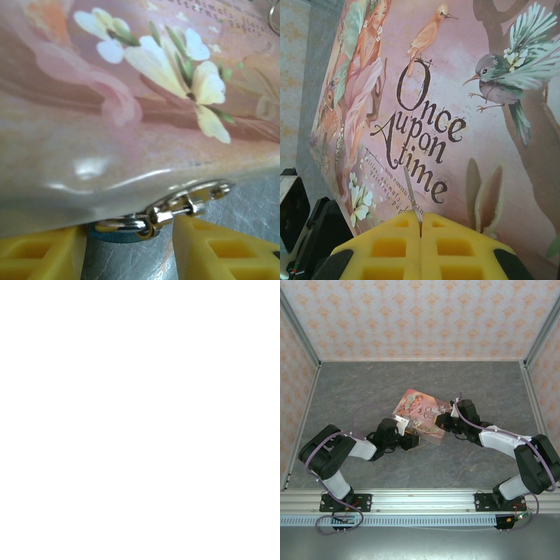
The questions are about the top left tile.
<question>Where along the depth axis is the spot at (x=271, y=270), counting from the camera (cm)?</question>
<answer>I'd say 5.8 cm.</answer>
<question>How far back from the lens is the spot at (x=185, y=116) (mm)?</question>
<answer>Approximately 45 mm.</answer>
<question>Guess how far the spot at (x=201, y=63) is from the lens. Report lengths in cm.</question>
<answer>Looks like 5.7 cm.</answer>
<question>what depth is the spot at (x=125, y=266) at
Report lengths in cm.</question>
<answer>11.2 cm, roughly.</answer>
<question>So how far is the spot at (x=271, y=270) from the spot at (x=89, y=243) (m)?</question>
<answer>My estimate is 0.076 m.</answer>
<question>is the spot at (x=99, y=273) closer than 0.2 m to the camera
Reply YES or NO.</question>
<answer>YES</answer>
